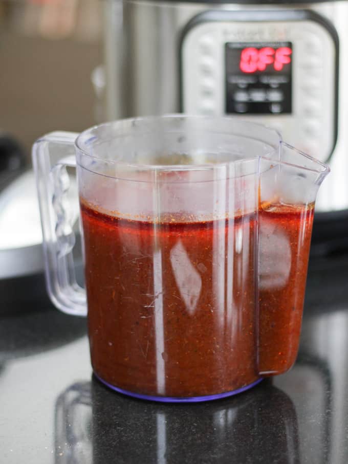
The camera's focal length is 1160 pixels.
Prompt: Estimate the true distance between the purple base ring at (178, 398) and the plastic handle grip at (58, 219). [cm]
Response: Just about 12.9 cm.

Prompt: The digital display panel at (258, 78) vs the jug spout at (284, 252): is the first one farther from the camera?
Response: yep

Prompt: Which of these is closer to the viewer: the spot at (293, 21) or the clear plastic jug at (182, 249)?
Response: Should be the clear plastic jug at (182, 249).

